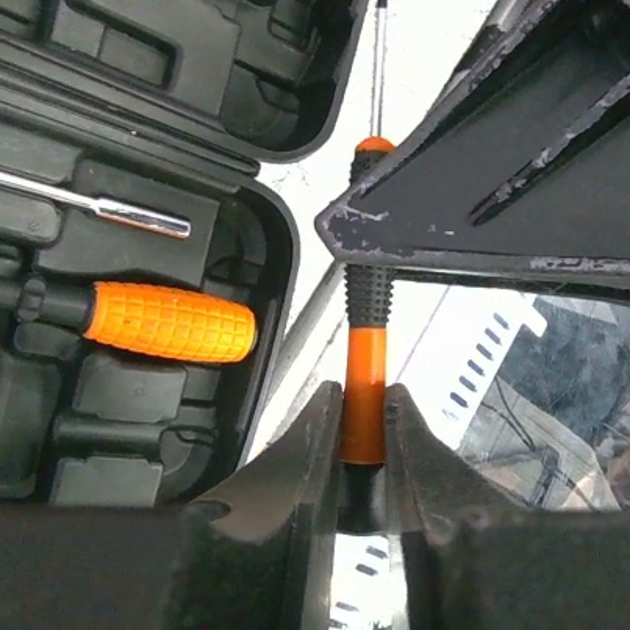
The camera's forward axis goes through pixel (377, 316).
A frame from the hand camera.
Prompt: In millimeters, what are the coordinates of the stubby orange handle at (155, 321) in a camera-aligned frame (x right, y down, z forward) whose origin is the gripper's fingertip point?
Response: -76, -16, 70

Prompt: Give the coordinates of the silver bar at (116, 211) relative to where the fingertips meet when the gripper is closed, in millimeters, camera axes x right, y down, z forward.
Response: -87, -55, 63

